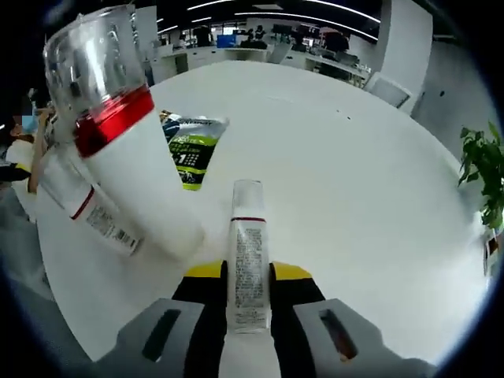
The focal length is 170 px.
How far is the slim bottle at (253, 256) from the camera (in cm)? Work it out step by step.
Physical size ≈ 2.6 cm
Endpoints: (227, 256), (268, 256)
Size in the image = 268 - 227 = 41 px
Depth = focal length * physical size / size in the image = 170 * 2.6 / 41 = 10.8 cm
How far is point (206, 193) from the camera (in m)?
0.177
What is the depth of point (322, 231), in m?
0.151
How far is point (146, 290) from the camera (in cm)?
10.8
